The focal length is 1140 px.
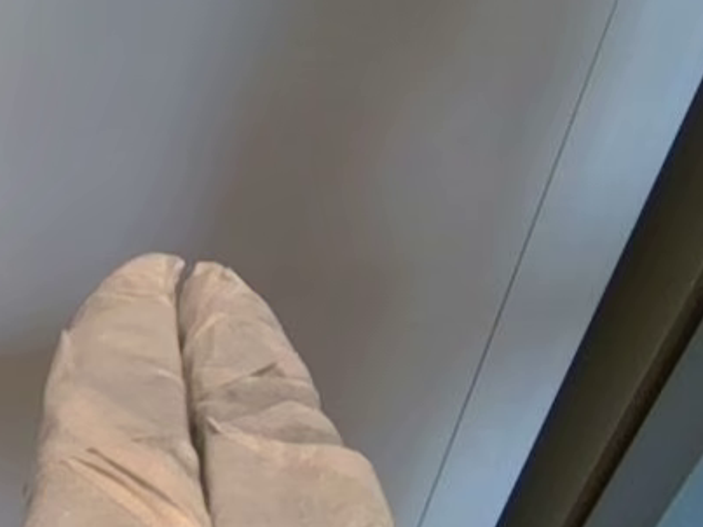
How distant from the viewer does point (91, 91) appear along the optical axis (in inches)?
18.94

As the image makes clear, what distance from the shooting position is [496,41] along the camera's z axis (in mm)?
561

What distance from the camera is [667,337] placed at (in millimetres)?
757

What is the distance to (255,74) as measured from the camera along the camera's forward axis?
512mm

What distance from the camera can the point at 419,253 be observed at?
0.646 metres

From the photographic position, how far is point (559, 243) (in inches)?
27.18

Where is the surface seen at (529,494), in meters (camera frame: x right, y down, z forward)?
(0.129, 0.178, 0.918)

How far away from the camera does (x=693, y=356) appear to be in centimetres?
75.4

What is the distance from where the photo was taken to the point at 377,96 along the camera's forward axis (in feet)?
1.814

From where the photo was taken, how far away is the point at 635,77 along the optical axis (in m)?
0.621

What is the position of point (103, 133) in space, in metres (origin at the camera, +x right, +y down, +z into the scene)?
(-0.110, -0.058, 0.498)
